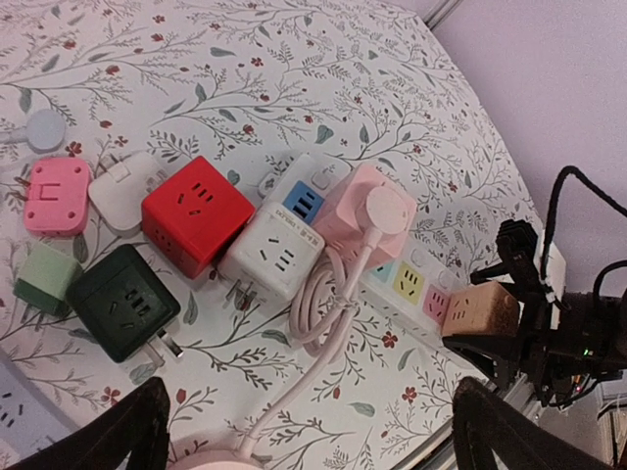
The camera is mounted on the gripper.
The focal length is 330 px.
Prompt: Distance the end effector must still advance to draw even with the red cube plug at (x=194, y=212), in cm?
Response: 13.7 cm from the fingertips.

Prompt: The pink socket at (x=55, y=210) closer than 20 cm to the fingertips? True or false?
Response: false

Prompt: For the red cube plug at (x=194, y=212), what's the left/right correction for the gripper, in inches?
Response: For the red cube plug at (x=194, y=212): 3.1 in left.

